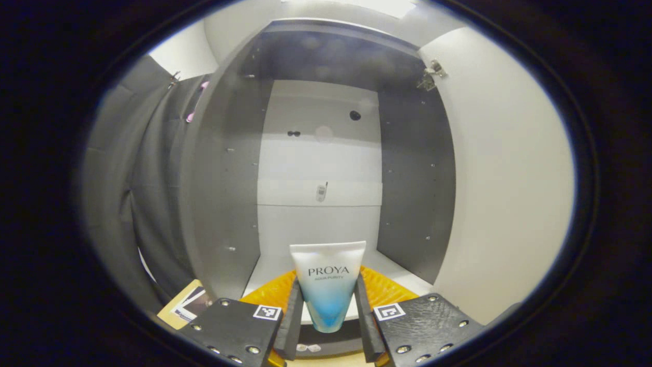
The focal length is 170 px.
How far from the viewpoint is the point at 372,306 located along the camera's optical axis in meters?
0.066

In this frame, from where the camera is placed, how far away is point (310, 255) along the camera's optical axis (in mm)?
107

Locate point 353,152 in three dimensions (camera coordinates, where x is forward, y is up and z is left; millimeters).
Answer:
(405, 87, -69)

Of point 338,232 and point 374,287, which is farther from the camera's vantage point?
point 338,232

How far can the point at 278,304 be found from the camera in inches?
2.84

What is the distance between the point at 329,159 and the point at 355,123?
0.444 ft

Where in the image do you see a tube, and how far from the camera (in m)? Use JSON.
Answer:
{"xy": [328, 280], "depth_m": 0.102}

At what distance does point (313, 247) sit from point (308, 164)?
0.294 meters

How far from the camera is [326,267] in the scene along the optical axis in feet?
0.345

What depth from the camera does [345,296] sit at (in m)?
0.101

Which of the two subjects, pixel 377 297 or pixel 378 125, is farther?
pixel 378 125

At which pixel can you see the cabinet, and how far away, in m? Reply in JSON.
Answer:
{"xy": [317, 169], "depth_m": 0.385}

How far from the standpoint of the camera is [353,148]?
40.5 centimetres

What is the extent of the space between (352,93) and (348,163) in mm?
245

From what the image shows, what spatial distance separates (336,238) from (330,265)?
29.9cm

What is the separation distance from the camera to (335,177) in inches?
15.39

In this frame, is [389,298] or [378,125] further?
[378,125]

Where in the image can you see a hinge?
(429, 78)

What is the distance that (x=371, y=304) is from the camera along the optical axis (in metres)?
0.069

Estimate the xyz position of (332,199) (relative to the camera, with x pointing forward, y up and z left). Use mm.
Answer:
(388, -42, -15)
